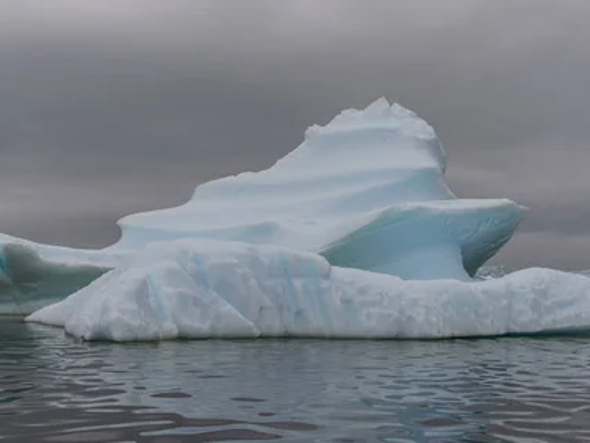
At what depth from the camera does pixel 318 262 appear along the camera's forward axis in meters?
18.2

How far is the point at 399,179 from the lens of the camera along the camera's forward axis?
2869cm

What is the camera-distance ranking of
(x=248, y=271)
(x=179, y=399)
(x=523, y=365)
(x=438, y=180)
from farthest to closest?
1. (x=438, y=180)
2. (x=248, y=271)
3. (x=523, y=365)
4. (x=179, y=399)

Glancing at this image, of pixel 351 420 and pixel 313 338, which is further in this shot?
pixel 313 338

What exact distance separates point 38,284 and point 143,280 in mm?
10598

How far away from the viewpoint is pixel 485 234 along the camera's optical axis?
90.9ft

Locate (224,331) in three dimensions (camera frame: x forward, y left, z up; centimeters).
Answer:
(1680, 147, -228)

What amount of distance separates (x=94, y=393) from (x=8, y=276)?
56.7 feet

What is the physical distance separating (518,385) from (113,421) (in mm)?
5604

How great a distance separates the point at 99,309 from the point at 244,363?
4769 millimetres

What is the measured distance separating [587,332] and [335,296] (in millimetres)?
7010

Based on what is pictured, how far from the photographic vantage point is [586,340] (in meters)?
19.3

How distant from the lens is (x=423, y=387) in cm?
1004

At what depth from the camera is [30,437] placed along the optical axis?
6.51 meters

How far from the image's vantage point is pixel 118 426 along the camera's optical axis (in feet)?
23.1

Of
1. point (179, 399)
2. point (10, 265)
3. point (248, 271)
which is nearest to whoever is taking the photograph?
point (179, 399)

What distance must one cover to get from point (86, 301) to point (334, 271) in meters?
5.58

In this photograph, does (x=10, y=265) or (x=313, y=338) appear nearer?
(x=313, y=338)

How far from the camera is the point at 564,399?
9457 millimetres

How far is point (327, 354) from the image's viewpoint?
46.1 feet

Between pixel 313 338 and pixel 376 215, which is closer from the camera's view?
pixel 313 338

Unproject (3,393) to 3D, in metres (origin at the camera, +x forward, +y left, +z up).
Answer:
(8.77, 3.18, -1.88)

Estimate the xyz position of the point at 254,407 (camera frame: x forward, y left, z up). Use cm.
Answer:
(816, 41, -188)
